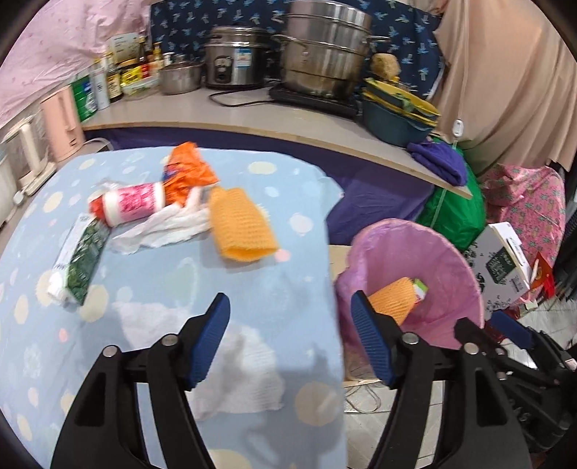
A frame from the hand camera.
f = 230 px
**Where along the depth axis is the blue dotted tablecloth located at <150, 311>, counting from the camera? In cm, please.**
20.7

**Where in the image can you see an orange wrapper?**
<187, 173>

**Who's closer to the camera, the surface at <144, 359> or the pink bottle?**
surface at <144, 359>

